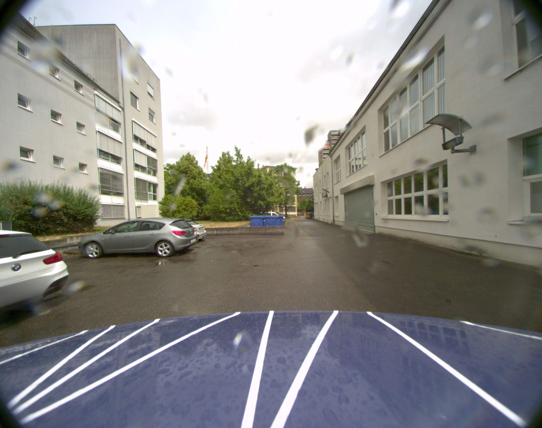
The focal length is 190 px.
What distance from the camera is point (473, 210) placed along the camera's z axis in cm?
569

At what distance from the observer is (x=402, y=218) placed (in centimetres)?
980

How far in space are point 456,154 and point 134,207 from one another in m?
24.7

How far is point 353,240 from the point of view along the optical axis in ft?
33.2

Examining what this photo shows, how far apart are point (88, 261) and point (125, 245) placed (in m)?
1.47

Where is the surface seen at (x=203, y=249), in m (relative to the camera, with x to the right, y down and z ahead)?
(-3.30, 1.62, 9.14)

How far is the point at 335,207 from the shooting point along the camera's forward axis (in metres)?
22.4

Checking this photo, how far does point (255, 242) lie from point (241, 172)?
1202 centimetres

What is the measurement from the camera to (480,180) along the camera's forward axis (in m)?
5.44

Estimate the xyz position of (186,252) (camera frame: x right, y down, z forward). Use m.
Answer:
(-3.83, 1.62, 8.56)

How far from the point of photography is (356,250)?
7638 mm

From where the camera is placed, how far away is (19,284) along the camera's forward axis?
2.83m

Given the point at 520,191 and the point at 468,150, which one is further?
the point at 468,150

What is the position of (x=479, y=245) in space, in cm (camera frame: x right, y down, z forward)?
(609, 85, 559)

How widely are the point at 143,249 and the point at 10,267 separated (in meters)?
4.42

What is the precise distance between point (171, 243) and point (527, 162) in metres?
10.6

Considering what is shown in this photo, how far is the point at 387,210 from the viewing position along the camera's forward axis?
11.2 meters

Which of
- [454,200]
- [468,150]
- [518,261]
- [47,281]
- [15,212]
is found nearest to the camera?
[47,281]

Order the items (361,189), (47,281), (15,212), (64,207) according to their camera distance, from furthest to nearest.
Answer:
1. (361,189)
2. (64,207)
3. (15,212)
4. (47,281)

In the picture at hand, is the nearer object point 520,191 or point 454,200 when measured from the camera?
point 520,191

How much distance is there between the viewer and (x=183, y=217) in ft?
70.0

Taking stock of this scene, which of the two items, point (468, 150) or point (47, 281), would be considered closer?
point (47, 281)

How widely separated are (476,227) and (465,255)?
99 cm
